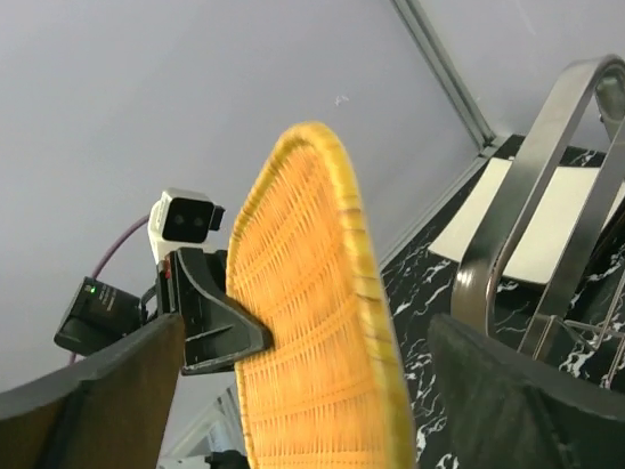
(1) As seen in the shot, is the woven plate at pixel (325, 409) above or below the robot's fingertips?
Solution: below
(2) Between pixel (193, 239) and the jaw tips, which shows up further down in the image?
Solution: the jaw tips
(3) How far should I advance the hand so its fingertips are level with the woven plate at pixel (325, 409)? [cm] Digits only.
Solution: 1.3
